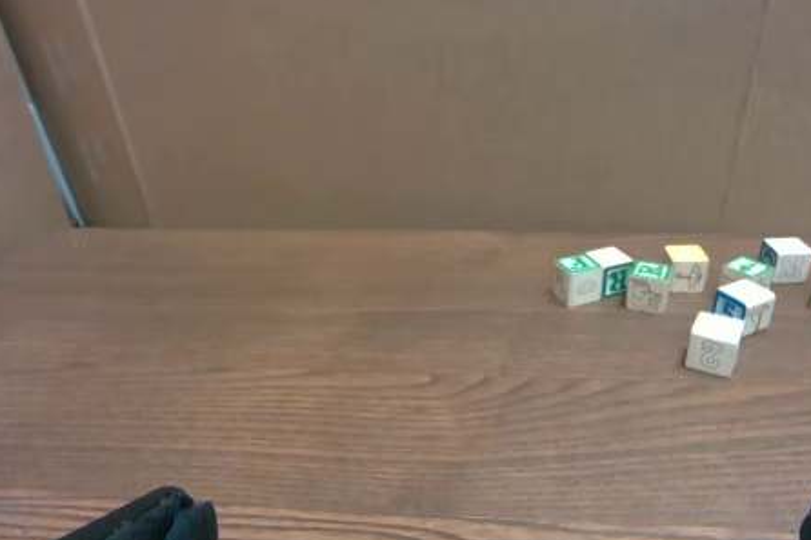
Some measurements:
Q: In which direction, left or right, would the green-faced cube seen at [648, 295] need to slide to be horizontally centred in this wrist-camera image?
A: left
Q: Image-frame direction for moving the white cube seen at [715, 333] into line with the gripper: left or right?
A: left
